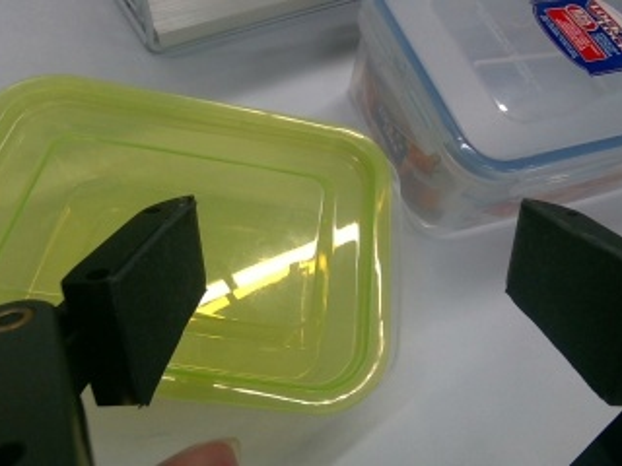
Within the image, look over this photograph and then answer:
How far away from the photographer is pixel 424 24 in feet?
0.60

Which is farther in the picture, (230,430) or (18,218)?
(18,218)

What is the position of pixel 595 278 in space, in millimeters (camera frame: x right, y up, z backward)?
(55, -9, -79)

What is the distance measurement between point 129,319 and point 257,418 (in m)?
0.10

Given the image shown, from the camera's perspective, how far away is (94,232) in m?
0.19

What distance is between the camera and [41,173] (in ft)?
0.64

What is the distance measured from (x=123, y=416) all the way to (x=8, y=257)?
8.4 centimetres

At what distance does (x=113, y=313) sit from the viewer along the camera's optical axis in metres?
0.07

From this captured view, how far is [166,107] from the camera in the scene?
0.554ft

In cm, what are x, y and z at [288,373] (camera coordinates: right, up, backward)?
(-0.9, -5.7, -17.1)

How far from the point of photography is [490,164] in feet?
0.52

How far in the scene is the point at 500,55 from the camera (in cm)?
18.0

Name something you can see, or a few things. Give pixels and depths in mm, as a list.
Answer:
- green lid (253, 200): 203 mm
- box (539, 107): 170 mm

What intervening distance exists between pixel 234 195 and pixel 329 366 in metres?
0.09

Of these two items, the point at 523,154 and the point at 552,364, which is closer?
the point at 523,154

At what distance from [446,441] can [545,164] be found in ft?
0.38

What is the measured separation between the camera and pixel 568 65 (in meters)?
0.18

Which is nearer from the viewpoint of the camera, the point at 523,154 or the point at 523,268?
the point at 523,268
